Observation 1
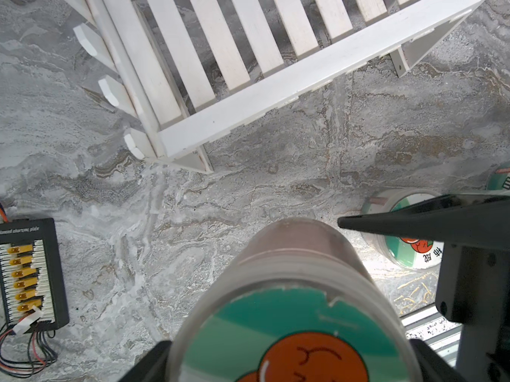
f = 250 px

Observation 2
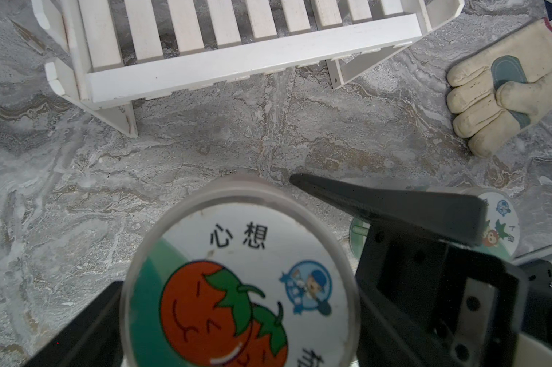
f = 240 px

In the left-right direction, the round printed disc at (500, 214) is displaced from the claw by 0.297 meters right.
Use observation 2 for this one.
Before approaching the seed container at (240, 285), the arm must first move 0.000 meters right and 0.016 meters up.
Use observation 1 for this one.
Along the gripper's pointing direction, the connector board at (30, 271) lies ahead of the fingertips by 0.198 meters.
